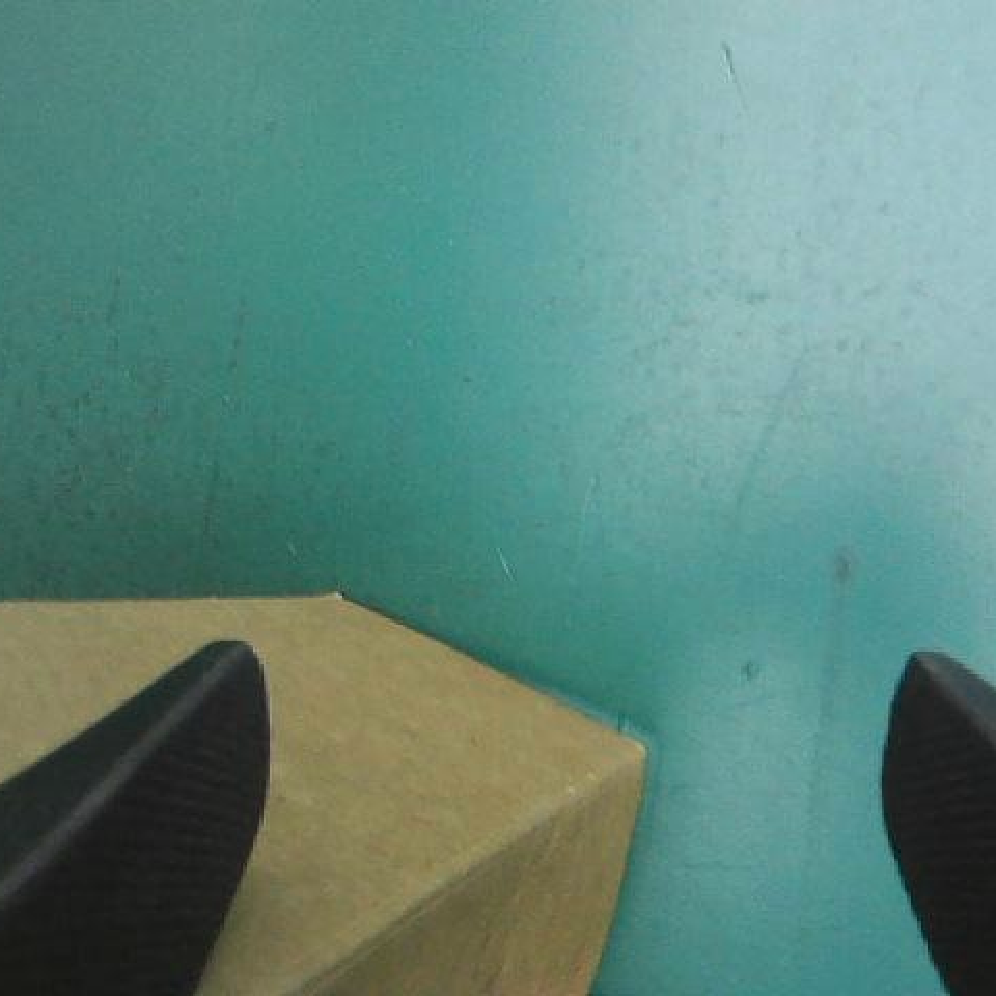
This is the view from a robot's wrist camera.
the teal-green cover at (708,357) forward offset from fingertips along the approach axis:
17.1 centimetres
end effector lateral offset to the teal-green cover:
3.8 centimetres to the right
